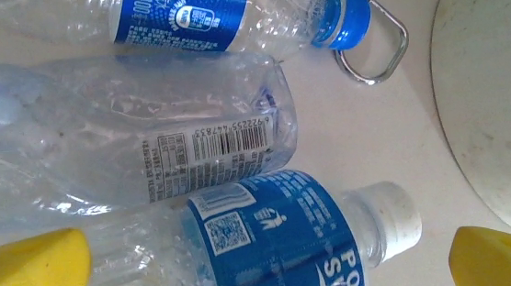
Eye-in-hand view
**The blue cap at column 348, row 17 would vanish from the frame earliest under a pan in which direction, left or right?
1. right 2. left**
2. left

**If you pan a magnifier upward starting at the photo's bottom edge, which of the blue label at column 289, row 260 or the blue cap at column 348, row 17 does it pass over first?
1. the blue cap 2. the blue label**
2. the blue label

